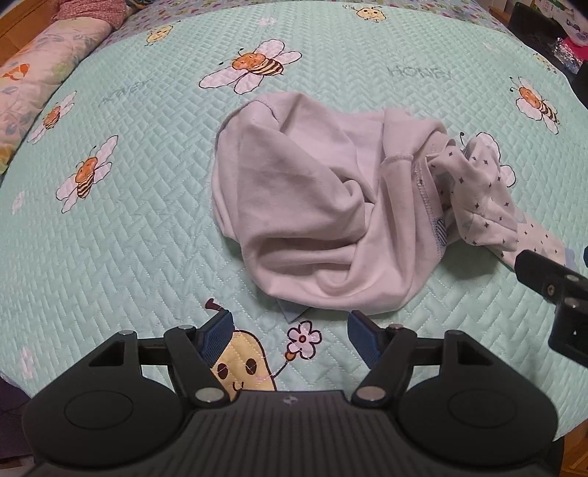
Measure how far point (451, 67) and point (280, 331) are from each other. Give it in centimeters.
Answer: Looks like 54.4 cm.
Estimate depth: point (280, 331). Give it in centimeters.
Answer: I'd estimate 23.5 cm.
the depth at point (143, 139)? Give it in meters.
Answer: 0.350 m.
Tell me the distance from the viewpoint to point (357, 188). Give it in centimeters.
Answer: The depth is 21.1 cm.
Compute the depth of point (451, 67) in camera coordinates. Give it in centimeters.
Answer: Depth: 36.8 cm.
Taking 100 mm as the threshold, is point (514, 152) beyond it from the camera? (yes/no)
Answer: Yes.
